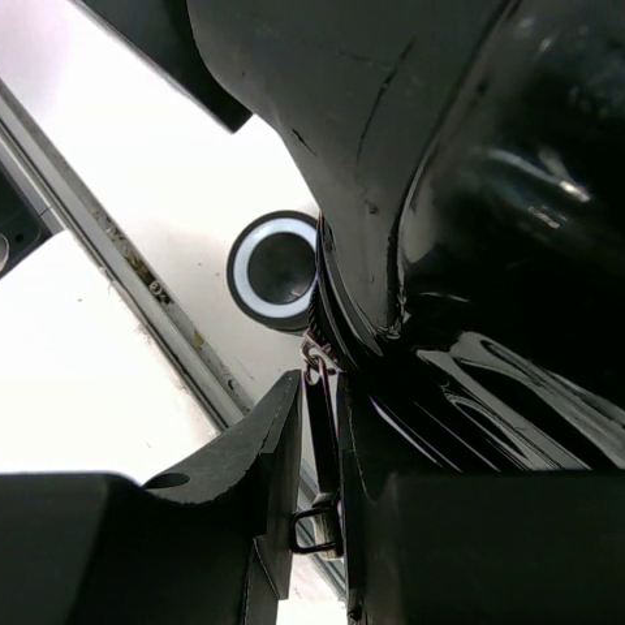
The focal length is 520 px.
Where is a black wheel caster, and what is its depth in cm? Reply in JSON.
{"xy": [271, 267], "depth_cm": 28.3}
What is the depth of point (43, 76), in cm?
35.1
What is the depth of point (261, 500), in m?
0.074
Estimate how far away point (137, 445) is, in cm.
27.2
